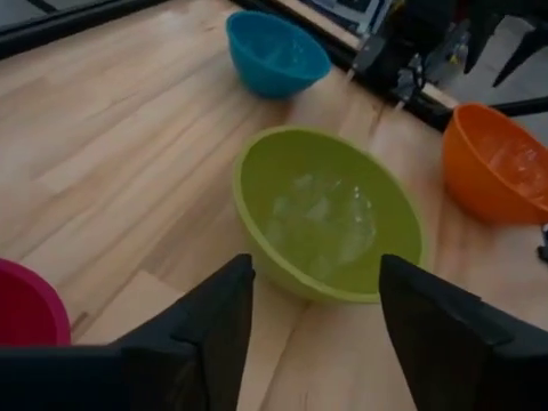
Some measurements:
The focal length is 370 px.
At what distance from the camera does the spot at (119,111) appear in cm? 40.7
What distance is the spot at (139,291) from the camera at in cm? 29.2
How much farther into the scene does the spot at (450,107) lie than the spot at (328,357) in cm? 42.0
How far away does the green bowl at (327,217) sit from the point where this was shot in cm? 39.1
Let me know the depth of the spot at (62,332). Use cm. 21.4
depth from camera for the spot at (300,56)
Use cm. 55.0
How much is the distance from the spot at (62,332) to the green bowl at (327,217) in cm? 25.8
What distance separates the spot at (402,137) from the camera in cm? 61.0
